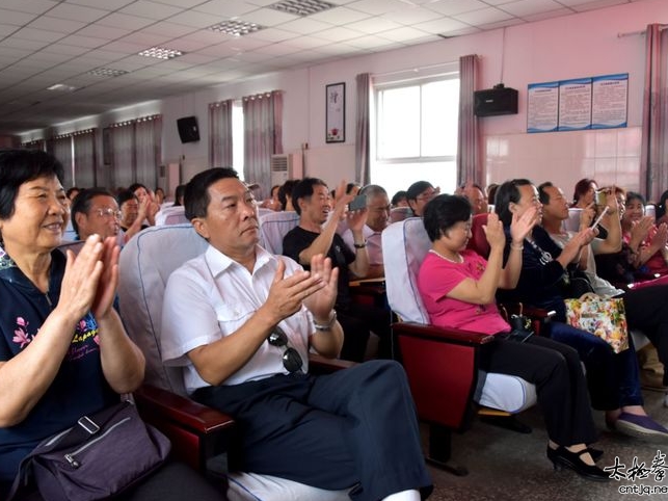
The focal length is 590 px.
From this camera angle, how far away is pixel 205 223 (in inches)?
74.8

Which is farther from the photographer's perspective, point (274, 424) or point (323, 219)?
point (323, 219)

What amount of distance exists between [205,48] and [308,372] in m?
6.49

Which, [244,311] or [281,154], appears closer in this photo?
[244,311]

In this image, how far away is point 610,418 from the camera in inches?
109

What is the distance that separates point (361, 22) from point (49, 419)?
5.87 meters

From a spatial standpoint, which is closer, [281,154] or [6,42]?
[6,42]

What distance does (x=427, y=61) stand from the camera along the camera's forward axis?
23.9 feet

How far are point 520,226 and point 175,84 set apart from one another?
8.39m

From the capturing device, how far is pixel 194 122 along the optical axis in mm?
10546

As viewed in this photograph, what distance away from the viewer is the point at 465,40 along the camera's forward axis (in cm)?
692

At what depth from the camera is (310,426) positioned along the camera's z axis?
156 cm

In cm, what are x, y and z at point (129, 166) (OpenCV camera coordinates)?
(-430, -176, 1242)

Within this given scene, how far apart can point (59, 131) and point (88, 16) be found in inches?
390

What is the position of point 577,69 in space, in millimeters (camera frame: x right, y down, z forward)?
(2494, -1861, 6113)

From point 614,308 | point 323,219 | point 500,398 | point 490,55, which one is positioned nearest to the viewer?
point 500,398

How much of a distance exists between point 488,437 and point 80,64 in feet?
25.3

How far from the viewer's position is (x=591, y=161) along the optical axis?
20.0 feet

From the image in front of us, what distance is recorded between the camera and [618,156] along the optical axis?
597 centimetres

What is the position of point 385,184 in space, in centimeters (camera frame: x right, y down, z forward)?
(71, -90, 811)

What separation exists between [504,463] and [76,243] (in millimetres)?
1894

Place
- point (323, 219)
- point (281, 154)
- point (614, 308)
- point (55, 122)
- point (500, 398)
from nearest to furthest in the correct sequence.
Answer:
point (500, 398) → point (614, 308) → point (323, 219) → point (281, 154) → point (55, 122)

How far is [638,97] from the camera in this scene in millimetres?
5812
